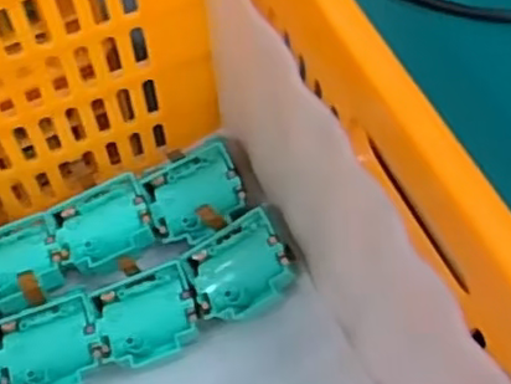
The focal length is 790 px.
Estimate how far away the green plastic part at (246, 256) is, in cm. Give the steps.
Edge pixels: (195, 301), (286, 242)
Actual size ≈ 8.1 cm
Apparent size = sqrt((286 - 195)^2 + (301 - 242)^2) = 108 px
Depth = focal length * actual size / apparent size = 790 * 8.1 / 108 = 59.2 cm
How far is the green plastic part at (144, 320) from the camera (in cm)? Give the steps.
Edge pixels: (96, 335), (194, 301)
Actual size ≈ 7.5 cm
Apparent size = sqrt((194 - 96)^2 + (335 - 301)^2) = 104 px
Depth = focal length * actual size / apparent size = 790 * 7.5 / 104 = 57.0 cm
